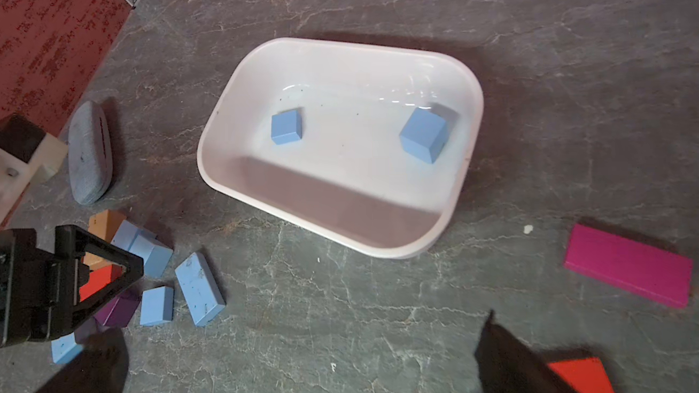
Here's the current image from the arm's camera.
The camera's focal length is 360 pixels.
Prompt: Which side is the small blue block at (202, 295) on compared to the white plastic tub at (341, 181) in the image, right or left?
Response: left

Prompt: Does a move to the right take the gripper away from the blue cube at (287, 123)?
Response: yes

Prompt: Determine whether the white plastic tub at (341, 181) is down or up from the small blue block at (202, 295) in the image.
Response: up

Prompt: If the robot picked up the blue cube at (287, 123) and carried it over to the small blue block at (202, 295), would it move up or down in the image?
Response: down

